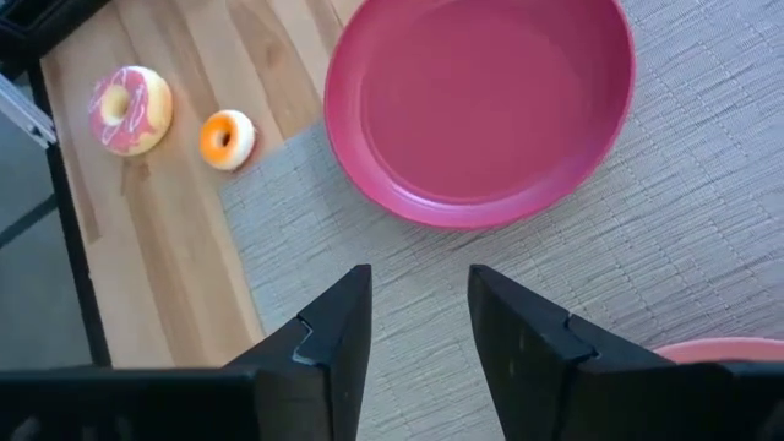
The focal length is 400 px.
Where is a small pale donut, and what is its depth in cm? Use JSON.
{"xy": [129, 109], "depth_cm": 34.9}
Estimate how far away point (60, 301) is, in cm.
37.7
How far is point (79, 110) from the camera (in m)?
0.409
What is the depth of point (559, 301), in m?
0.243
